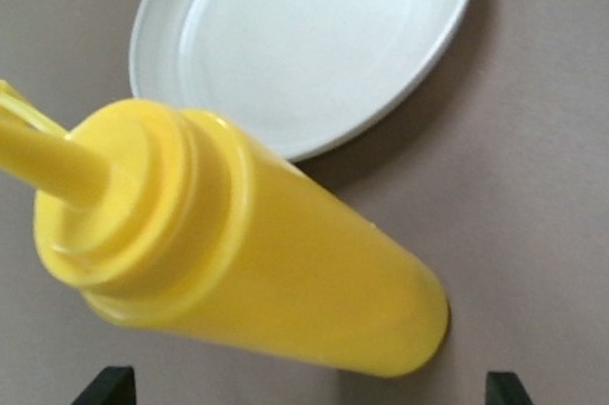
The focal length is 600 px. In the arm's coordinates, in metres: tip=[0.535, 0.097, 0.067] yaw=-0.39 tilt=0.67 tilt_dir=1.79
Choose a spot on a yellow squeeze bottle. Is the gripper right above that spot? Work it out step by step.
Yellow squeeze bottle: at (188, 233)
Going straight down, the gripper lands at: (402, 395)
Offset right in the image ≈ 0.013 m, ignoring height (the point only appears left of the landing spot because of the viewpoint)
Offset up in the image ≈ 0.021 m
Image right, in the arm's axes = (cos(yaw), sin(yaw)) = (cos(-0.39), sin(-0.39)) = (0.925, -0.380)
Image up, in the arm's axes = (-sin(yaw), cos(yaw)) = (0.380, 0.925)
Move = offset right × image right + offset up × image up = 0.013 × (0.925, -0.380) + 0.021 × (0.380, 0.925) = (0.020, 0.014) m
New position = tip + move = (0.535, 0.097) + (0.020, 0.014) = (0.555, 0.111) m
Length of the move = √(0.020² + 0.014²) = 0.024 m
Lined up (within 0.02 m)? 0.024 ≥ 0.02, so no
